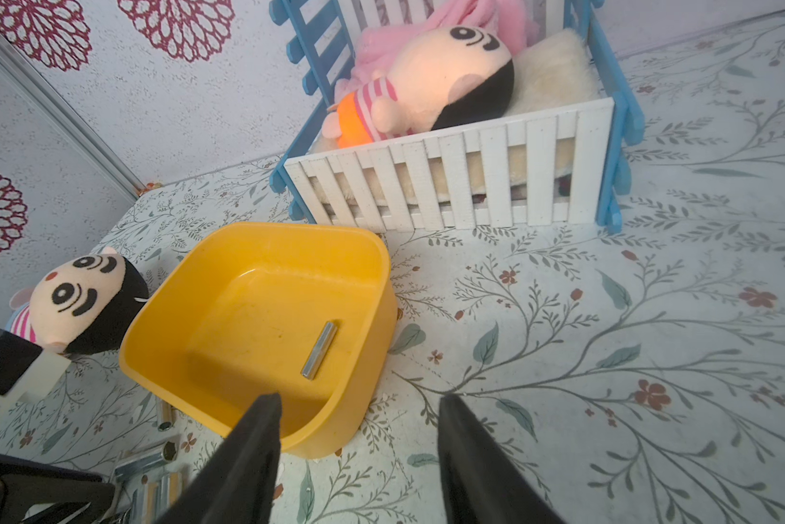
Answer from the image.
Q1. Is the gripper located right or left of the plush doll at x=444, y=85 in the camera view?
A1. Left.

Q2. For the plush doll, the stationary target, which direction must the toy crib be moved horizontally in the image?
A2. Left.

